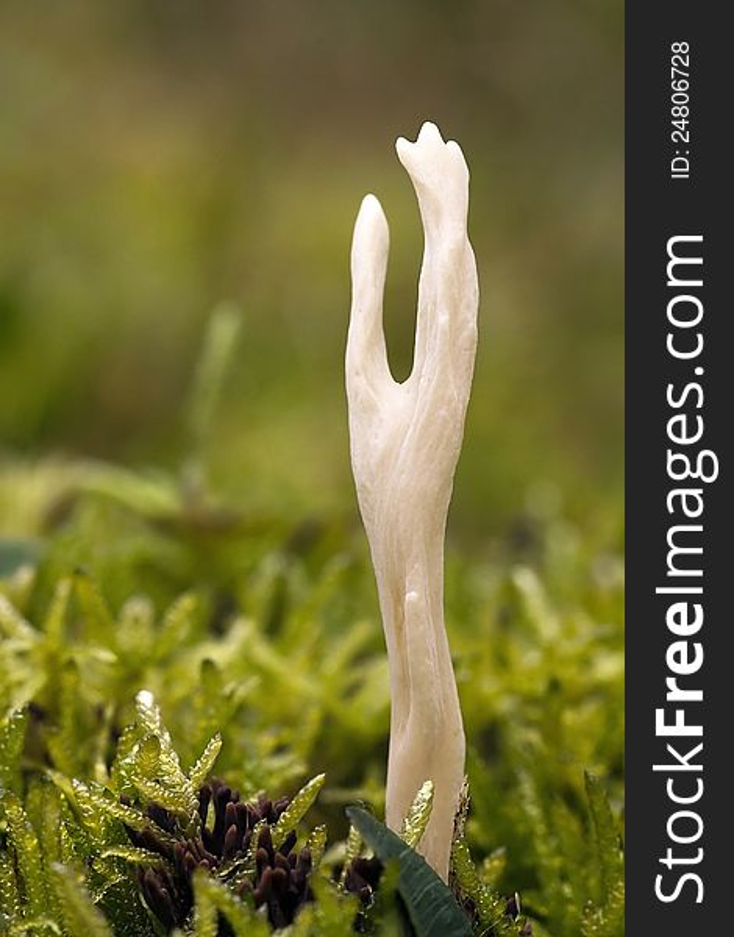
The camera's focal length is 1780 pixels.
**Estimate the actual length of the white mushroom at (416,473). Report lengths in centimeters. No need to be exact. Leave out the unit.**
5

**At what distance from the camera does the white mushroom at (416,473) appear, in centimeters? No need to be exact. Leave out the unit.**
13

